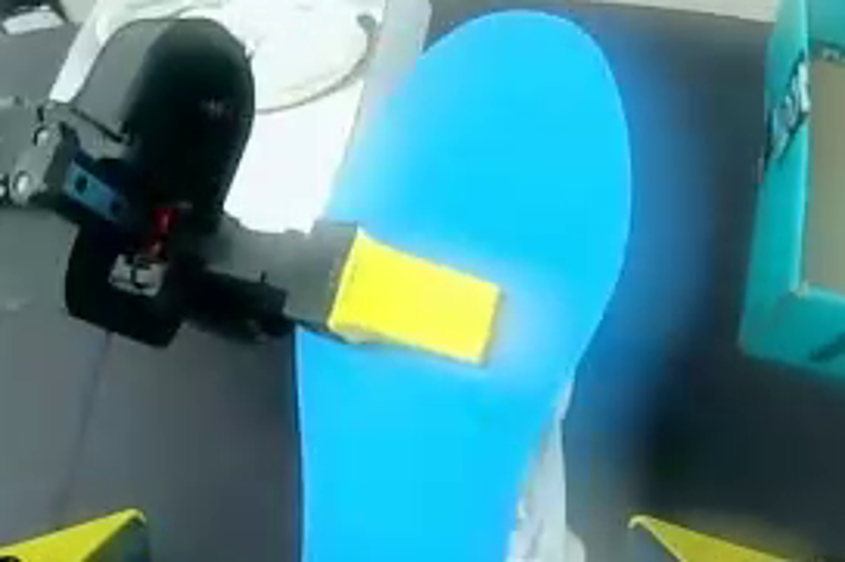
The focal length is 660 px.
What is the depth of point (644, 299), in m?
0.48
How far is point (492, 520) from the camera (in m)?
0.16
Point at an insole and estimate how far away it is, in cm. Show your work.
Location: (489, 166)
Edge pixels: (300, 366), (538, 437)
Apparent span = sqrt((538 - 300)^2 + (437 - 366)^2) = 248 px
True span: about 6.8 cm
Distance = focal length * true span / apparent span = 660 * 6.8 / 248 = 18.1 cm
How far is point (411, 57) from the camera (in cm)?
58.2
